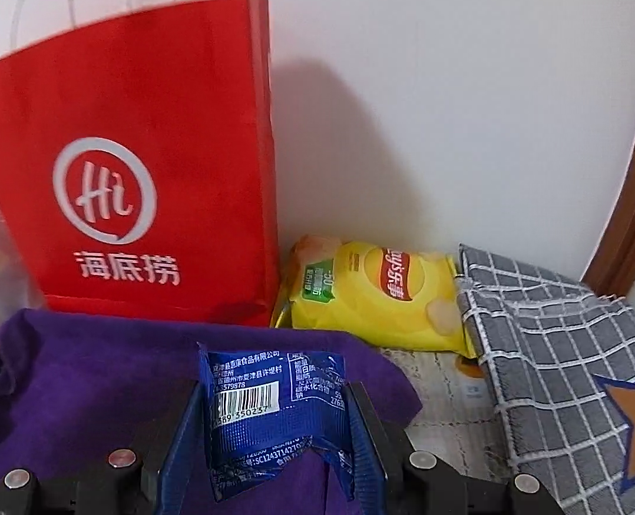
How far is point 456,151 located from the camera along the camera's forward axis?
1.113ft

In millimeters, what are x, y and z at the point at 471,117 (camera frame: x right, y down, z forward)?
(154, -140, 318)

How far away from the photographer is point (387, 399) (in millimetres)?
248

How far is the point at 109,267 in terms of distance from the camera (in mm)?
251

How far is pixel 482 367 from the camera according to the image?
259mm

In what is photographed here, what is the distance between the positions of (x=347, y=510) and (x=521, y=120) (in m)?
0.378

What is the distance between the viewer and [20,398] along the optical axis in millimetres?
226

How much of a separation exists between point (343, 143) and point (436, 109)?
0.322 feet

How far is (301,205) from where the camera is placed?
367mm

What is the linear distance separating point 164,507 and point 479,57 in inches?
15.00

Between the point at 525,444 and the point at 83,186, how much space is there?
14.02 inches

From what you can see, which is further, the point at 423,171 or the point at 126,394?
the point at 423,171

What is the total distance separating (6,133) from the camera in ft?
0.572

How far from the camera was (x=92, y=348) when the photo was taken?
0.278 meters

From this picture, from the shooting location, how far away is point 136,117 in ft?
0.595

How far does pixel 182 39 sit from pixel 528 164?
13.99 inches

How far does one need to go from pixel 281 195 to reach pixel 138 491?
12.62 inches

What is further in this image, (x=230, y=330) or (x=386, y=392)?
(x=230, y=330)

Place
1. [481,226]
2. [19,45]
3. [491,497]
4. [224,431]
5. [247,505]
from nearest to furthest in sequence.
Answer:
[491,497]
[224,431]
[247,505]
[19,45]
[481,226]

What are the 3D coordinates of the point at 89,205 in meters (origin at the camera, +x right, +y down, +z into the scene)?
(-0.157, -0.041, 0.217)

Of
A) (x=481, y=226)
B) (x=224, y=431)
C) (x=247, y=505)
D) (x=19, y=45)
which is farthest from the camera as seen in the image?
(x=481, y=226)

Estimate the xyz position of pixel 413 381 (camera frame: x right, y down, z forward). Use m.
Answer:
(0.083, 0.102, 0.287)

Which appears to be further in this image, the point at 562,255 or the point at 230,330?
the point at 562,255
